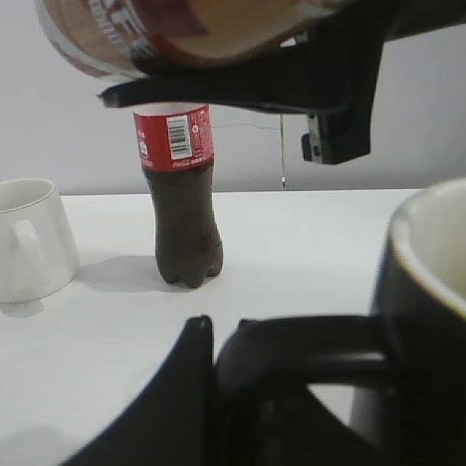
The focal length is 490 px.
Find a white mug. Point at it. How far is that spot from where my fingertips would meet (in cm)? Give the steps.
Where the fingertips would meet: at (223, 364), depth ≈ 12.0 cm
White mug: at (20, 239), depth ≈ 41.5 cm
Ahead = object depth - fingertip depth = 41.5 - 12.0 = 29.5 cm
Right of the fingertips ≈ -16.5 cm
Down from the fingertips ≈ -1.9 cm
Total distance = sqrt(ahead^2 + right^2 + down^2) = sqrt(29.5^2 + (-16.5)^2 + (-1.9)^2) = 33.9 cm
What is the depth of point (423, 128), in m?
0.589
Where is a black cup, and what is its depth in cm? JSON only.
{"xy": [436, 360], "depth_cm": 7.1}
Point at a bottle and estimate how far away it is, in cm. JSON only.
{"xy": [173, 129], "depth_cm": 37.2}
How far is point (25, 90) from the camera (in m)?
0.627
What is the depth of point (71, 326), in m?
0.399
